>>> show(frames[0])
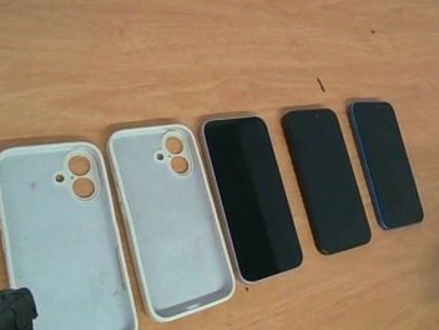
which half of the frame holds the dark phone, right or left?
right

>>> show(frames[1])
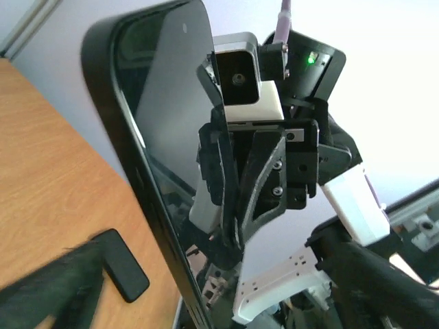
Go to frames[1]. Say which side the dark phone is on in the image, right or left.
left

